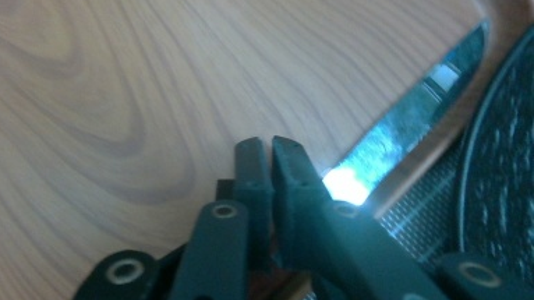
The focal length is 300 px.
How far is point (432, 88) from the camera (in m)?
0.113
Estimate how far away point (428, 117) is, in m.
0.110
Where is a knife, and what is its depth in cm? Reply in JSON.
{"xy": [407, 122], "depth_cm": 11.1}
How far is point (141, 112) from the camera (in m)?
0.124
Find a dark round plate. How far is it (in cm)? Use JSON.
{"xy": [495, 183], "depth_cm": 9.0}
